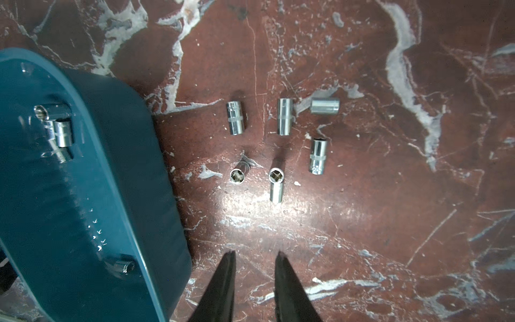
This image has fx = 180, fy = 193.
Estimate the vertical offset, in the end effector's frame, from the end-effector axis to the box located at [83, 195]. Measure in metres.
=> down: 0.049 metres
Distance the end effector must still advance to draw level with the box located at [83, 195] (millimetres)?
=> approx. 115 millimetres
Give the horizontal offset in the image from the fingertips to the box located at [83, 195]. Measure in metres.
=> left: 0.210 metres
